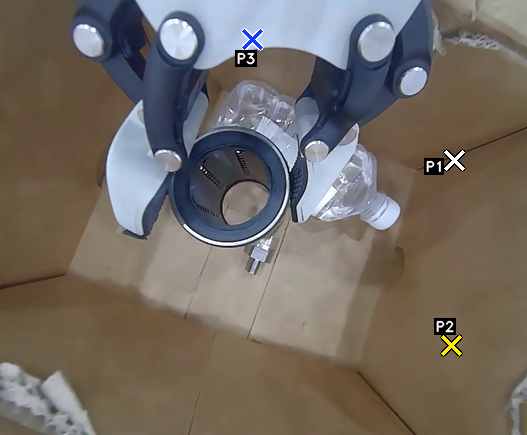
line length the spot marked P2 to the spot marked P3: 0.201 m
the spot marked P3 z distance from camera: 0.061 m
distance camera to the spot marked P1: 0.224 m
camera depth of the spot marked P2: 0.158 m
